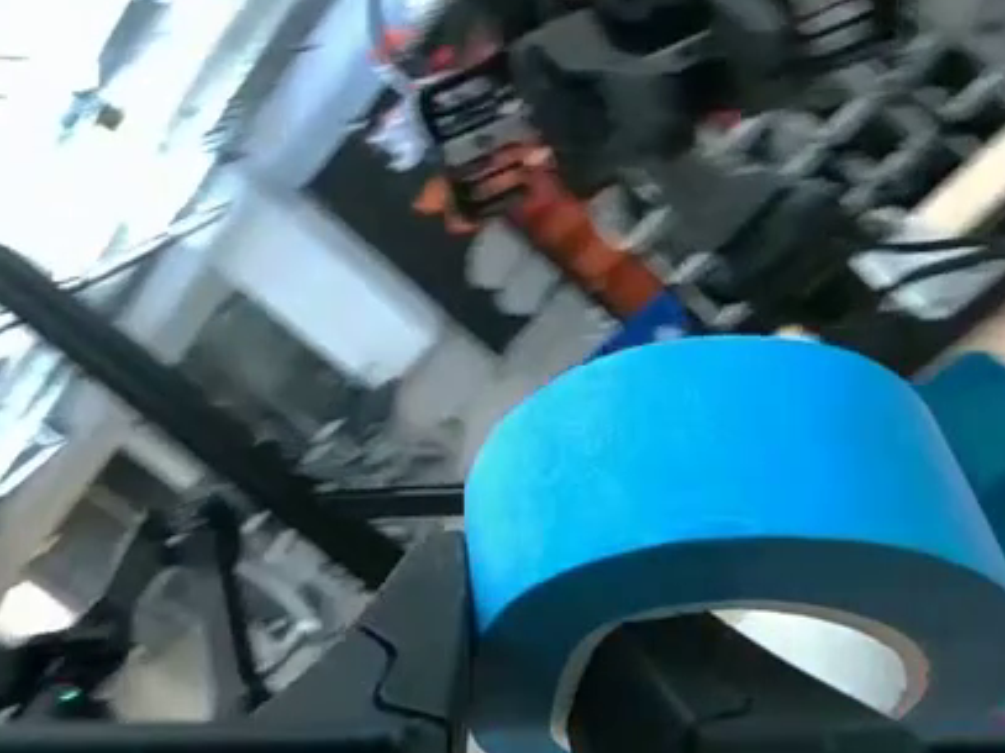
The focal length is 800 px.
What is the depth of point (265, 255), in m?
4.653
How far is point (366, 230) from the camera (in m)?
4.506
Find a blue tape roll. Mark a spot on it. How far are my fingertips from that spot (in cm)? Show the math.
Where the fingertips would meet: pixel (507, 559), depth: about 10.9 cm
Blue tape roll: pixel (724, 472), depth: about 7.3 cm
Ahead = object depth - fingertip depth = 7.3 - 10.9 = -3.6 cm
Right of the fingertips: about 1.6 cm
Down from the fingertips: about -1.4 cm
Distance = sqrt(ahead^2 + right^2 + down^2) = sqrt((-3.6)^2 + 1.6^2 + (-1.4)^2) = 4.2 cm
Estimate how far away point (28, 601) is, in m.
4.583
